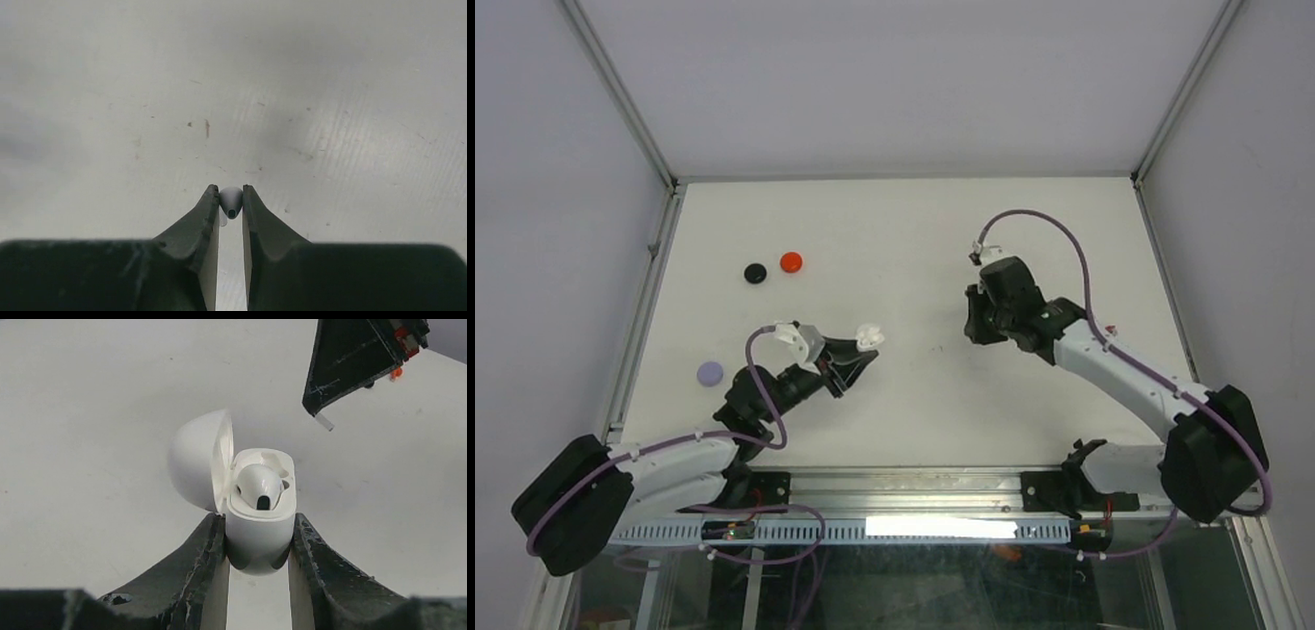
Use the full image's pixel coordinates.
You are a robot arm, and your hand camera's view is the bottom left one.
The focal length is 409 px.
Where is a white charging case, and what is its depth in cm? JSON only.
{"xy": [259, 522], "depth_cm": 11.0}
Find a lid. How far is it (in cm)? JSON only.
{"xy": [199, 457], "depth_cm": 11.5}
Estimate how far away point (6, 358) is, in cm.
49.1
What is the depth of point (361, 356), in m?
0.275
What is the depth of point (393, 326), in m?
0.251
